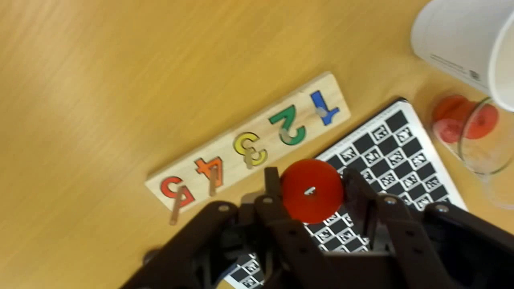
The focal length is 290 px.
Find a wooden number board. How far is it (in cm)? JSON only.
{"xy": [263, 134], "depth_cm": 29.2}
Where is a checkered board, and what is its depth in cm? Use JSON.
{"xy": [395, 154], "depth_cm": 32.9}
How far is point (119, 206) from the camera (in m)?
0.324
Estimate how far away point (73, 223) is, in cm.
32.6
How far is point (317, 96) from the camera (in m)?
0.282
